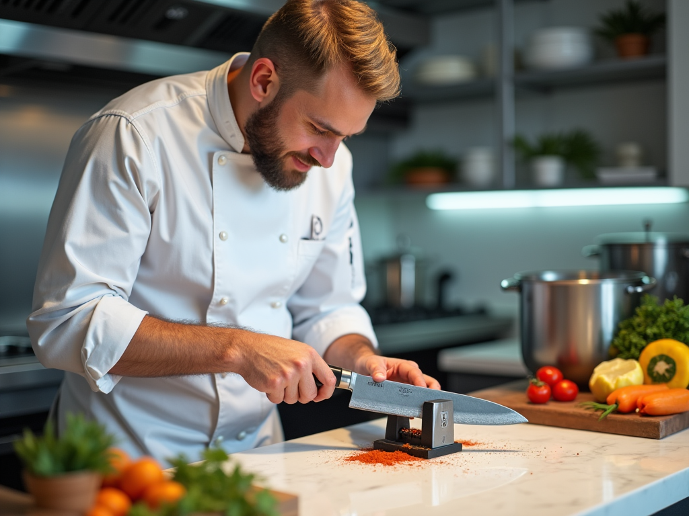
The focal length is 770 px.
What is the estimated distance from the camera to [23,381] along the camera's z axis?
201 cm

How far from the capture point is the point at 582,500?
104 cm

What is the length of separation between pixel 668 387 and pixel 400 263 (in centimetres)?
205

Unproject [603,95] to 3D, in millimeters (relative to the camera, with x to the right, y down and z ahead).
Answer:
(1087, -684, 3211)

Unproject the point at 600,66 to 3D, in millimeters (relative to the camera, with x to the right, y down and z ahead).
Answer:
(973, -730, 2912)

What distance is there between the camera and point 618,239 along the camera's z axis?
2279 millimetres

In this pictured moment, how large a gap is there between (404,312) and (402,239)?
0.68m

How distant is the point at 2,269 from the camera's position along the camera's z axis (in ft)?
8.39

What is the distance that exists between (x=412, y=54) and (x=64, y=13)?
6.30 ft

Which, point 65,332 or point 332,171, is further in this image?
point 332,171

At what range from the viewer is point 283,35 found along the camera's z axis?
4.74 ft

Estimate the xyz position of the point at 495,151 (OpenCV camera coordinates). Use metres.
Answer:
(0.68, -0.48, 3.45)

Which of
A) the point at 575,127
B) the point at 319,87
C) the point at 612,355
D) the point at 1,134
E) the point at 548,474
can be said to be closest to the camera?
the point at 548,474

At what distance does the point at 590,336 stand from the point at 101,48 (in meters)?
1.70

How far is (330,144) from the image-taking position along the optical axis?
146 centimetres

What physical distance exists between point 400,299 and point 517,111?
1.01 metres

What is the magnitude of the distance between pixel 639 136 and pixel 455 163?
2.58ft

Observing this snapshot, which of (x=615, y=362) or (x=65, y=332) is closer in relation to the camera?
(x=65, y=332)

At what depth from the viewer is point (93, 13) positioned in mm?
2322

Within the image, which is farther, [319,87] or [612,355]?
[612,355]

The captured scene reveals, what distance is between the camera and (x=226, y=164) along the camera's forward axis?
5.06 ft

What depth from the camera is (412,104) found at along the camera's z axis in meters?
3.77

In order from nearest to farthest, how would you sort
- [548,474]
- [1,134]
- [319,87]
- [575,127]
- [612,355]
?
1. [548,474]
2. [319,87]
3. [612,355]
4. [1,134]
5. [575,127]
